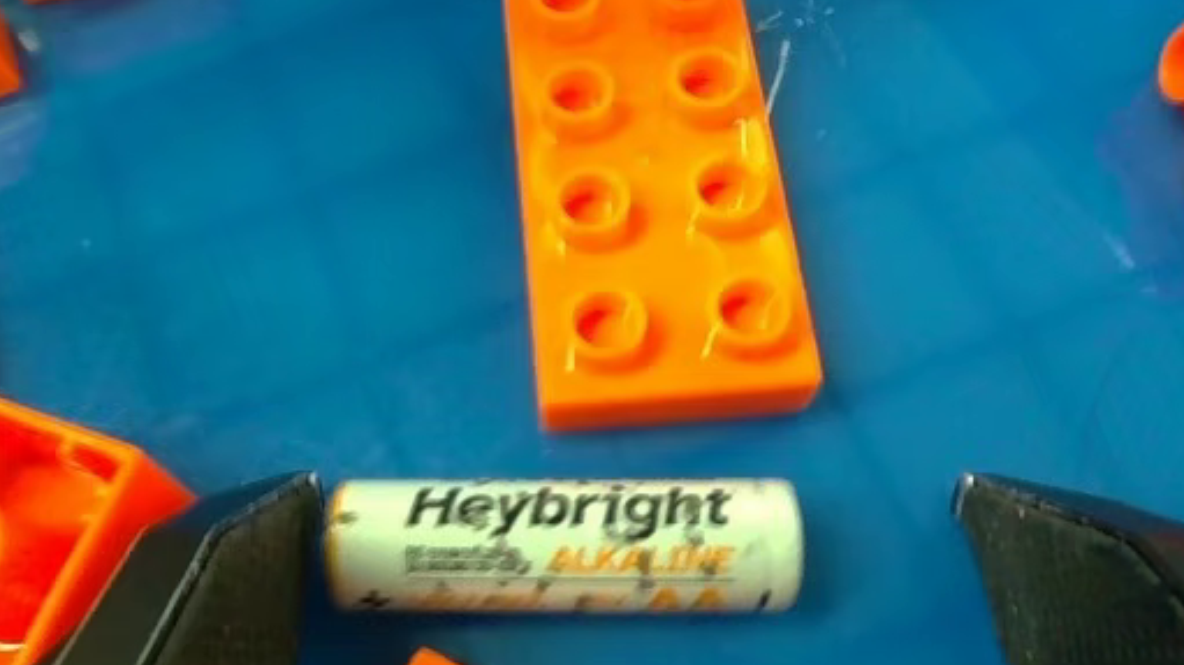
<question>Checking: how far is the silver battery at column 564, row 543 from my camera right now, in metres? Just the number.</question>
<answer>0.094</answer>
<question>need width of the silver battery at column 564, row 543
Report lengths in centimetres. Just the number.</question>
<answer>1.4</answer>
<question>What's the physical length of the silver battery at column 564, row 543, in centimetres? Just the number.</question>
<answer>5.0</answer>
